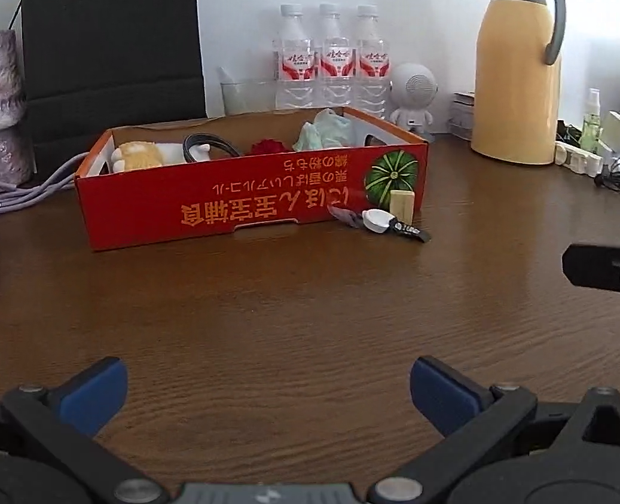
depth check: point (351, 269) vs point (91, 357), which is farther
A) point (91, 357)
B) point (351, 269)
B)
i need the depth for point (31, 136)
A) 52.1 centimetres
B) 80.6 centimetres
A)
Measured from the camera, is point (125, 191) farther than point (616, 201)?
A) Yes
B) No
B)
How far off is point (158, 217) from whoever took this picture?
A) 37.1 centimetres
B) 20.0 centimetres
A)
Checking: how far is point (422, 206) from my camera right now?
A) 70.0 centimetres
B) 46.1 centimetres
B)
